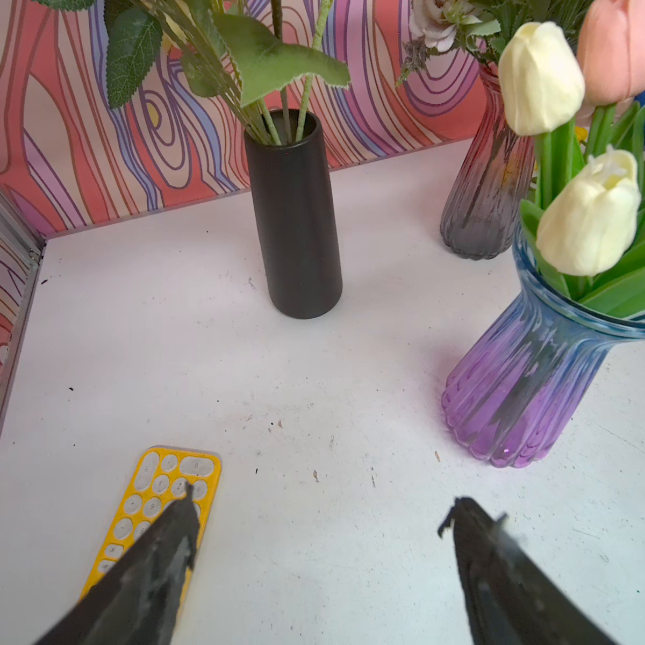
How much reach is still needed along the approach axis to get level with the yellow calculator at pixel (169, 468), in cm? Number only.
19.6
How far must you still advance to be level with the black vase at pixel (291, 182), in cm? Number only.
28.0
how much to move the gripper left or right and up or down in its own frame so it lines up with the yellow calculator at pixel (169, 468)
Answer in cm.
left: 15.1, then down: 20.3
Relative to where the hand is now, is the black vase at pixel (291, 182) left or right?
left
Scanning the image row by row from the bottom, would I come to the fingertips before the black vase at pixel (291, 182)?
yes
